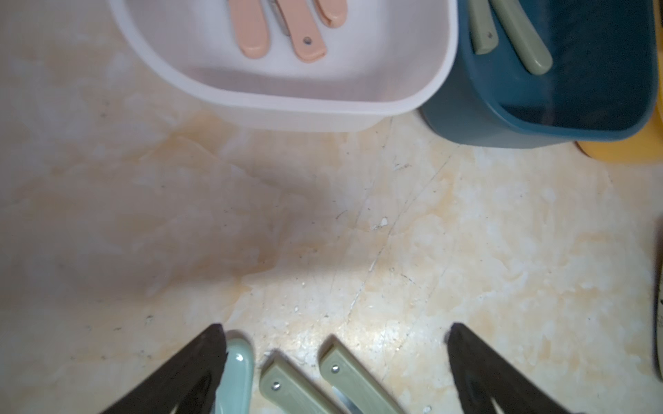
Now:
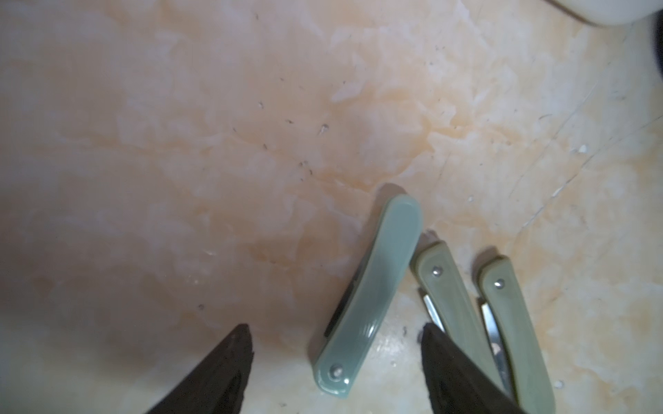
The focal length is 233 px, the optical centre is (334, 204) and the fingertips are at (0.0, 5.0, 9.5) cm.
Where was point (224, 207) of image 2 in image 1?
out of view
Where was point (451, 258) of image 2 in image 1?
[289, 366]
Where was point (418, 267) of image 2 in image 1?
[261, 388]
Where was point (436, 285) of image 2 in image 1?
[279, 397]
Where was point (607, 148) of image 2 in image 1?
[405, 211]
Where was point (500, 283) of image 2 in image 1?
[337, 367]
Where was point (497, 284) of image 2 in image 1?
[335, 368]
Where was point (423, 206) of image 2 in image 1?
[256, 334]
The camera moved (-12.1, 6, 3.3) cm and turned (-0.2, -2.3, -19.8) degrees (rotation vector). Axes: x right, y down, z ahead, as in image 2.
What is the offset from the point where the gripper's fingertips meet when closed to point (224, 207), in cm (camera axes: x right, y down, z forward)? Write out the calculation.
In image 1: out of view, so can't triangulate
Depth ~ 10.9 cm
Right of the camera = (x - centre x) * depth / focal length = (224 - 334) * 10.9 / 233 = -5.1 cm
Down from the camera = (y - centre y) * depth / focal length = (207 - 204) * 10.9 / 233 = 0.1 cm
From the fingertips = (right, down, depth) - fingertips = (-5.1, 0.1, 10.9) - (0.0, 5.0, 9.5) = (-5.1, -4.9, 1.4) cm
Between the fingers? no
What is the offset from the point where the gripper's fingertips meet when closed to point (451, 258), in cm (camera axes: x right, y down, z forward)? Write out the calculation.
In image 1: (289, 366)
Lens distortion: small
Corrected for the turn = (289, 366) rotated by (0.2, 2.3, 19.8) degrees = (247, 340)
Disparity in x = 247 - 451 = -204 px
Pixels from centre = 247 - 334 = -87 px
Depth = (focal length * move right - pixels from centre * move ahead) / disparity = (233 * (-12.1) - (-87) * 3.3) / (-204) = (-2819.3 - (-287.1)) / (-204) = -2532.2 / (-204) = 12.4 cm
Right of the camera ~ 6.2 cm
Down from the camera ~ 2.7 cm
From the fingertips = (right, down, depth) - fingertips = (6.2, 2.7, 12.4) - (0.0, 5.0, 9.5) = (6.2, -2.3, 2.9) cm
Between the fingers? no
